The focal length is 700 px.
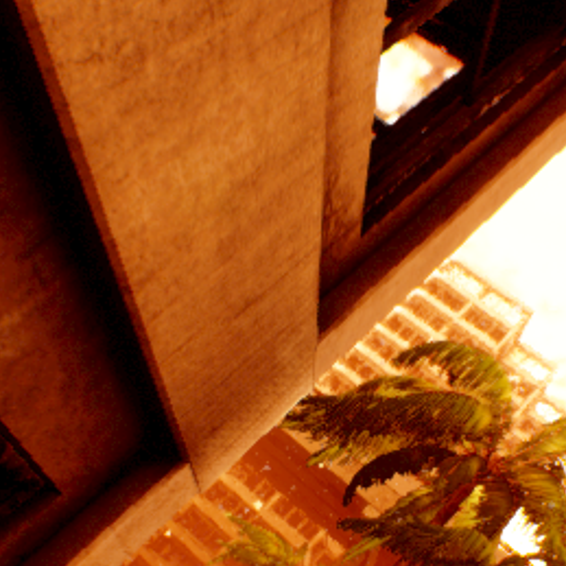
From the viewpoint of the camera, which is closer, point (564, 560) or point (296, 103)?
point (296, 103)

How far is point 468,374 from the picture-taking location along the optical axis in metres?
13.1

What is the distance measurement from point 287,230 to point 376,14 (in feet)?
2.00

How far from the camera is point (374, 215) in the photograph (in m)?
2.86

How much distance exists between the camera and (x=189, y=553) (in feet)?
178

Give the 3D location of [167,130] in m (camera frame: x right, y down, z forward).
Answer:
(-0.22, -0.28, 1.48)

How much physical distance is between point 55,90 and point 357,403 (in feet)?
43.1

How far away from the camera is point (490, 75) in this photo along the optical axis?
3355mm

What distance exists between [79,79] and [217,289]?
0.77m

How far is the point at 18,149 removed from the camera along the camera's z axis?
1418mm

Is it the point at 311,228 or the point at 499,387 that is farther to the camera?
the point at 499,387

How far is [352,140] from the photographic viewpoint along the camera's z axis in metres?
2.34

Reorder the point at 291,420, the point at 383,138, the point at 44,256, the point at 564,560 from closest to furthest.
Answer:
1. the point at 44,256
2. the point at 383,138
3. the point at 564,560
4. the point at 291,420

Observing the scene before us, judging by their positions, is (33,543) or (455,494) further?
(455,494)

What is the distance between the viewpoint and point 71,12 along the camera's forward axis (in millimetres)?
1197

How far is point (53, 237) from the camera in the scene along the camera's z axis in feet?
5.22

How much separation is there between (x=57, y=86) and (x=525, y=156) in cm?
260

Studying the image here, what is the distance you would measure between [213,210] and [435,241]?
1.59 metres

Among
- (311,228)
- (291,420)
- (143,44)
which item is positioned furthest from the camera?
(291,420)

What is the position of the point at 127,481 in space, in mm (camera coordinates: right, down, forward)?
(-538, 695, 2382)

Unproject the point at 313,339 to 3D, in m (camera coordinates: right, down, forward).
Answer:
(0.12, 0.23, 2.66)

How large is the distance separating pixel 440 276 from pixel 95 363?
71.1 meters

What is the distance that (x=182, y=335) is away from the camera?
76.0 inches
